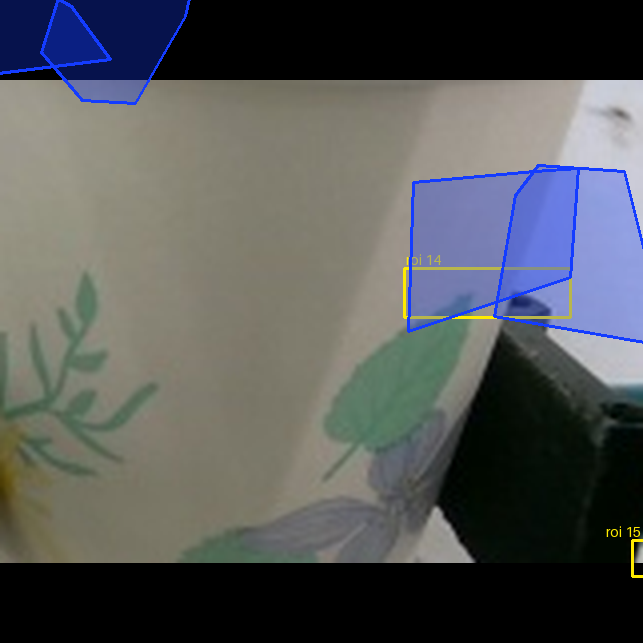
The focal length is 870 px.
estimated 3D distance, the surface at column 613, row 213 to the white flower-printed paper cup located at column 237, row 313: 20.8cm
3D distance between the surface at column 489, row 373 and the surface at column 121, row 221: 4.7cm
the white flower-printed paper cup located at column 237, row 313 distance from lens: 6.8cm
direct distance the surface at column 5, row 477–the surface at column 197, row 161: 4.2cm
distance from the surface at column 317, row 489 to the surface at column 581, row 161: 20.5cm
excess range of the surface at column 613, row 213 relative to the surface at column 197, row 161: 19.5cm
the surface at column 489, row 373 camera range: 9.6cm
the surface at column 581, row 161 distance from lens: 26.4cm
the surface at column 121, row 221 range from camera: 6.5cm
